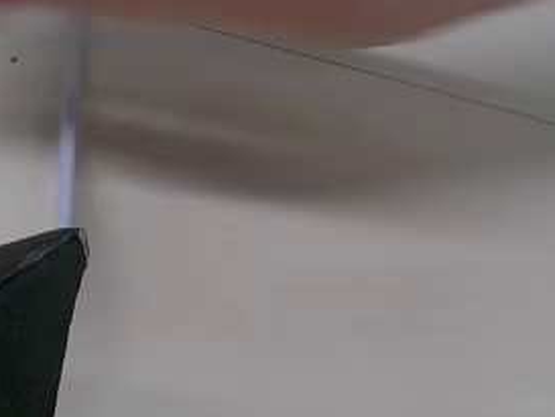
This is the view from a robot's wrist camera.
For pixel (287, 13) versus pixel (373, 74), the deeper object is pixel (373, 74).
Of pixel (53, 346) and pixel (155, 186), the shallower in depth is pixel (53, 346).
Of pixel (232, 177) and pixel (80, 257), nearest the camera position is pixel (80, 257).
